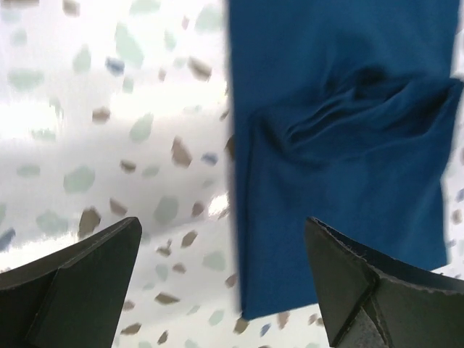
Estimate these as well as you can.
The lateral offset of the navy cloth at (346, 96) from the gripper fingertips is 9.2 cm to the right.
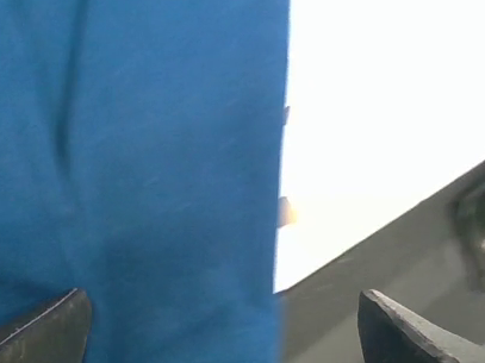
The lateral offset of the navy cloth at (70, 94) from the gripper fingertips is 5.4 cm to the left.
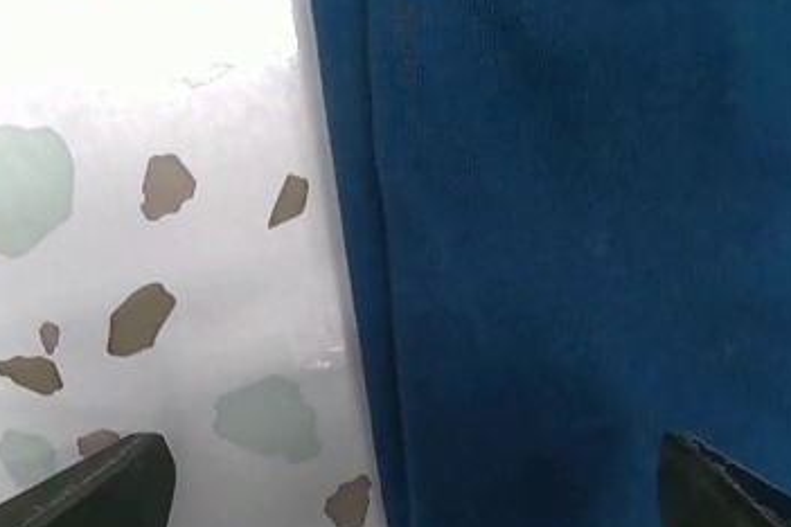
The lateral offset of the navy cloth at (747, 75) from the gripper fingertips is 6.2 cm to the right.
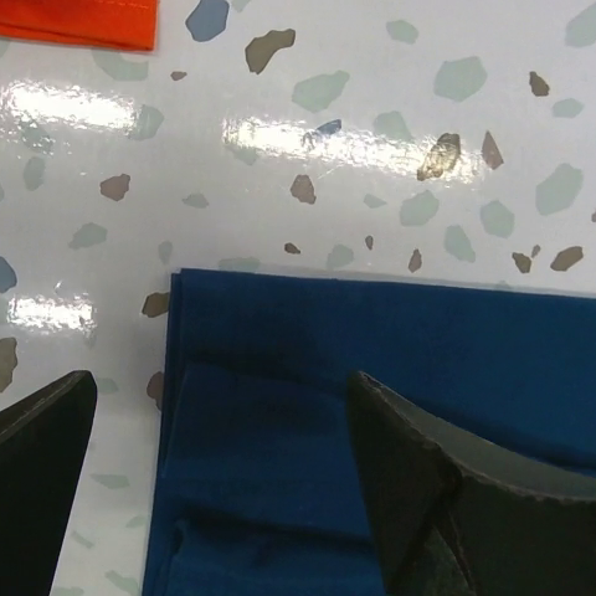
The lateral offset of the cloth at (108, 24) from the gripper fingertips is 3.5 cm to the left.
